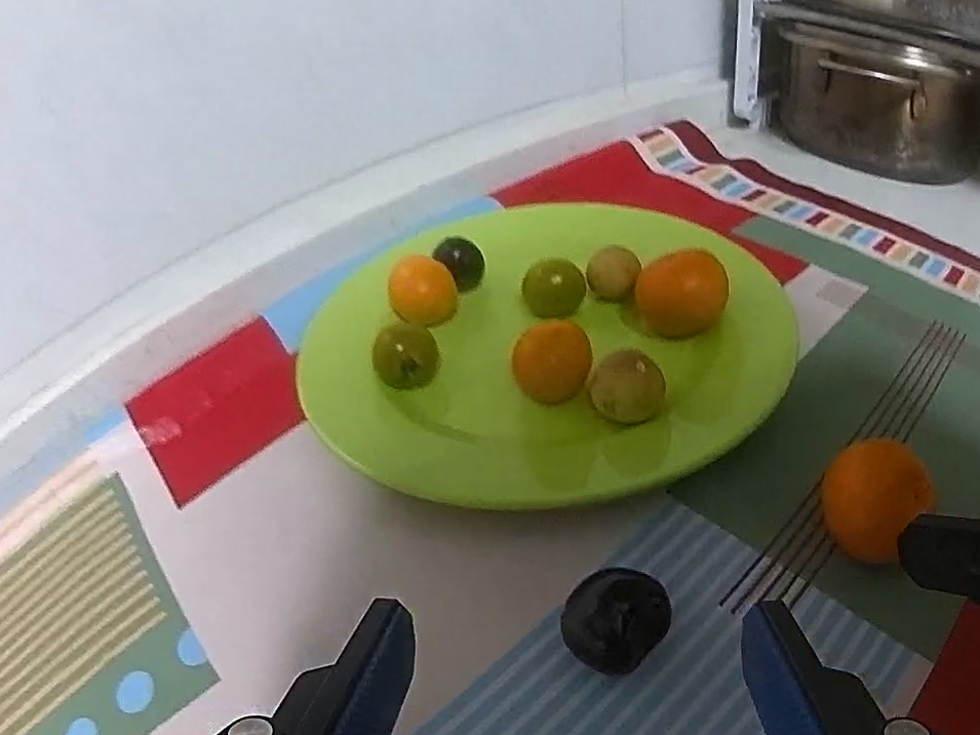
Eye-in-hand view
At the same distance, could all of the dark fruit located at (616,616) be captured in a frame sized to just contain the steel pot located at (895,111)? Yes.
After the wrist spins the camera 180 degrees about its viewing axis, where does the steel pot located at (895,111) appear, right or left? Left.
